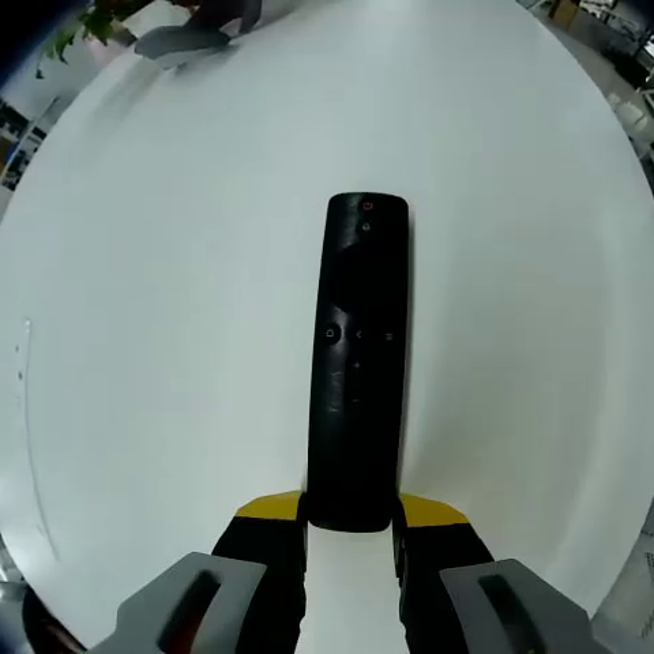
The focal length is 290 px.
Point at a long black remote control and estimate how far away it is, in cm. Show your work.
Position in the image: (360, 344)
Edges: (314, 359), (405, 365)
Size in the image = √((405 - 314)² + (365 - 359)²) = 91 px
Actual size ≈ 3.5 cm
Distance from the camera = focal length × actual size / size in the image = 290 × 3.5 / 91 = 11.2 cm
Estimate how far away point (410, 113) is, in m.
0.133
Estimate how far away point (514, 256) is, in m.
0.123
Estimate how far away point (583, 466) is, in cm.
11.2
